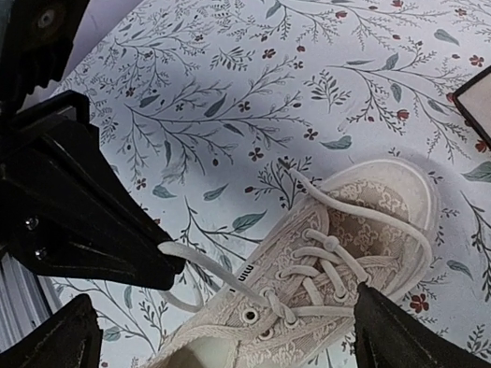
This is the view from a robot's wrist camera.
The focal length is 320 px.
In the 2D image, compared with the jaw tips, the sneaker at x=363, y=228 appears higher.
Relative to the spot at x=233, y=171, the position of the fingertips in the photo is lower.
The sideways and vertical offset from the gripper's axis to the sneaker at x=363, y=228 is 9.1cm to the right and 4.0cm down.
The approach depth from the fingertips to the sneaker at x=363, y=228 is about 8.8cm.
